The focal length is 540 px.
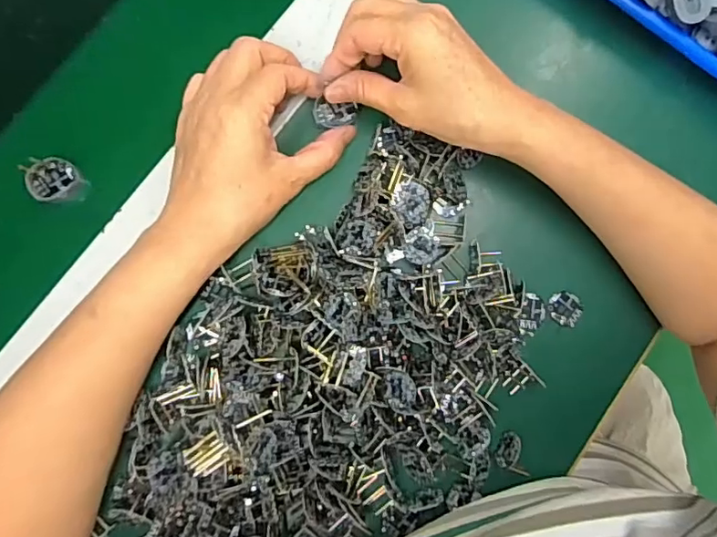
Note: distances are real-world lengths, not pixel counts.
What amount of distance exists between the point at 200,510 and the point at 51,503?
77mm

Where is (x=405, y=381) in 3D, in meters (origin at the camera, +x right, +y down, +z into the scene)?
(0.032, 0.070, 0.342)

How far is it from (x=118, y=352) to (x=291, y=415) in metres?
0.101

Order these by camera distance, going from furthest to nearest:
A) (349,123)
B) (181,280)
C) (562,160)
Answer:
1. (349,123)
2. (181,280)
3. (562,160)

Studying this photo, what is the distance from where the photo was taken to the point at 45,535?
32.9 cm

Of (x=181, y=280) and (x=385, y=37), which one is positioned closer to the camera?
(x=385, y=37)

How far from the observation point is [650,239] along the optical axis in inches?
11.80

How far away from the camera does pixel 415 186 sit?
341 mm

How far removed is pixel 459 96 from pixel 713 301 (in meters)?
0.199

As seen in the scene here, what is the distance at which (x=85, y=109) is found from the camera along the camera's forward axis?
40.2cm

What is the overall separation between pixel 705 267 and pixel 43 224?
43.6 centimetres

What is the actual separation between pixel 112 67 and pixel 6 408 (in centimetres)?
22.8

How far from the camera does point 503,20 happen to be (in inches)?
15.44

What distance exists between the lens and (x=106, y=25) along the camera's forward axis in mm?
388

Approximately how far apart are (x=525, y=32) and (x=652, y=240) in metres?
0.197

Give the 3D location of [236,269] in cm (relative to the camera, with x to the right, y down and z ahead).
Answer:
(-7.7, -0.1, 37.1)

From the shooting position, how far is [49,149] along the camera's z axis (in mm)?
397

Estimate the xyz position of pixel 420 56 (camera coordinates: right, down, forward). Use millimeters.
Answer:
(35, -118, 287)

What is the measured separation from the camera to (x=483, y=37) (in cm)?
40.4

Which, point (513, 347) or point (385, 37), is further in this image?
point (513, 347)

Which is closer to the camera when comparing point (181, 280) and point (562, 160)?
point (562, 160)

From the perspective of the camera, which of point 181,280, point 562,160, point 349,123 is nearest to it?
point 562,160

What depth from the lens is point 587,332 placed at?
0.403m
